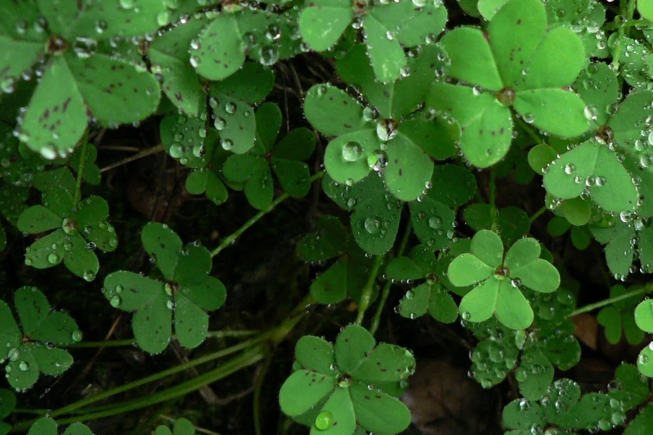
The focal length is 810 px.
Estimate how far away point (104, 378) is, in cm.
18.3
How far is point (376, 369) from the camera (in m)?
0.142
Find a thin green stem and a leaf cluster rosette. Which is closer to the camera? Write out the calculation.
Thin green stem: pixel (154, 376), depth ~ 17.2 cm
Leaf cluster rosette: pixel (510, 80), depth ~ 12.5 cm
Comparison: 12.5 < 17.2
Answer: leaf cluster rosette
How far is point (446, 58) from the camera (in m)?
0.126
